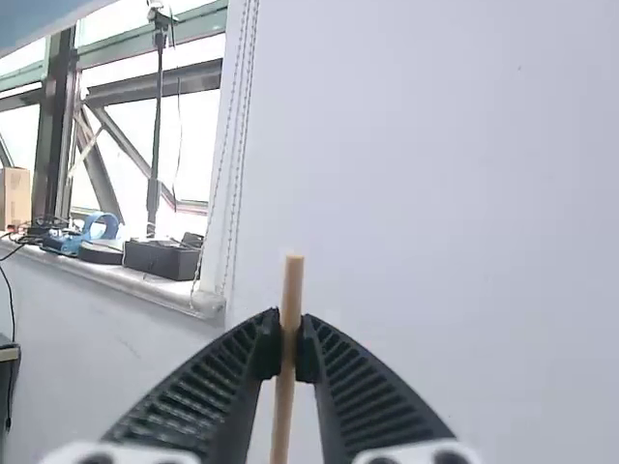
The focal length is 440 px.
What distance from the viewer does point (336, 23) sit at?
51.6 centimetres

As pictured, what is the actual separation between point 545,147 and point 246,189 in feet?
1.173

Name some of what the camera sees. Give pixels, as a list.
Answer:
- window (116, 145)
- wooden chopstick (288, 300)

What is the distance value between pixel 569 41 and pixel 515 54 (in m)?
0.043

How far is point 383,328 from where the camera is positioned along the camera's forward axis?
1.554ft

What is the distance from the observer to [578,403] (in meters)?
0.369

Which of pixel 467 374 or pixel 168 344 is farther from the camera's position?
pixel 168 344

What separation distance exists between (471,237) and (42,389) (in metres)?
0.930

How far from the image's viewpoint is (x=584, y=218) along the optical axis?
37.1cm

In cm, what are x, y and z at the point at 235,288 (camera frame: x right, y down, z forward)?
(-9.5, 8.3, 60.1)

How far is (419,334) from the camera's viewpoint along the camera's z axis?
451mm

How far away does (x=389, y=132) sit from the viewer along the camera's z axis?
0.474 m

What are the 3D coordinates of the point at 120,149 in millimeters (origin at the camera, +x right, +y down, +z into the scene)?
(-434, -185, 1038)

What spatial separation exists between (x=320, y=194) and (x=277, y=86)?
0.521ft

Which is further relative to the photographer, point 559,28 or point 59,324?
point 59,324

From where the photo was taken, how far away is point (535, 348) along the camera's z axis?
15.35 inches

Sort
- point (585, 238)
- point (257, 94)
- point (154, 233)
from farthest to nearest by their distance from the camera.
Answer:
1. point (154, 233)
2. point (257, 94)
3. point (585, 238)

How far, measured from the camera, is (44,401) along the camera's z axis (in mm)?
917
